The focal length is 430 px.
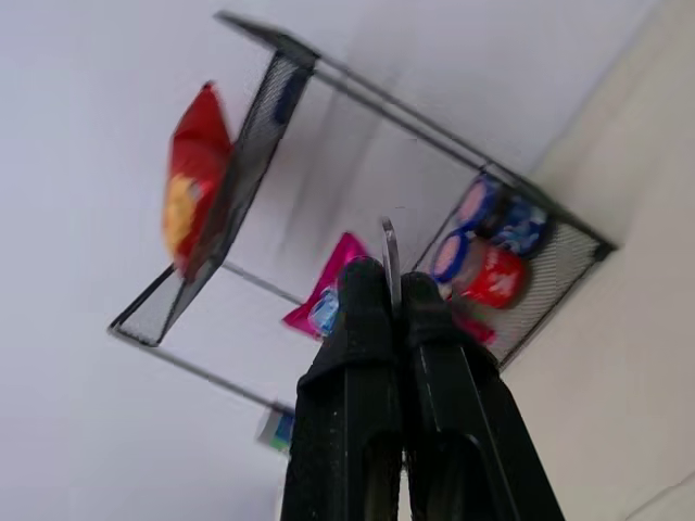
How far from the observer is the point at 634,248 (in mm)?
315

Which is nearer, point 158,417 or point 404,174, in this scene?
point 404,174

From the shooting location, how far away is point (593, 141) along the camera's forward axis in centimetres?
43.8

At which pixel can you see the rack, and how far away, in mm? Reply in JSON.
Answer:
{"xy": [358, 185], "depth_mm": 551}

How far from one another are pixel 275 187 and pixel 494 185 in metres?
0.280

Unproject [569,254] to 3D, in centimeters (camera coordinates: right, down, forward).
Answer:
(20.2, -0.5, 38.0)

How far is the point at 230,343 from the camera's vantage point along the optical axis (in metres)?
0.683

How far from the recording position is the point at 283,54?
30.4cm

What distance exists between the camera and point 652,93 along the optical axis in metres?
0.385

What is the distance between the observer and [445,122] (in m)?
0.508

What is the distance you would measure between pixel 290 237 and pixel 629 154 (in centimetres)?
40.0

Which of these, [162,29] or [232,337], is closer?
[162,29]

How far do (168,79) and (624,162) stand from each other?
48.3 centimetres

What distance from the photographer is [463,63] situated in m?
0.478

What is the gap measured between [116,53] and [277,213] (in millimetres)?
262

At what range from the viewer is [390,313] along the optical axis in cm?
7.8

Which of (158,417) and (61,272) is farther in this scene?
(158,417)

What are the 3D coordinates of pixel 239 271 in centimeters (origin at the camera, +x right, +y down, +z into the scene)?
(-15.2, 1.7, 63.4)
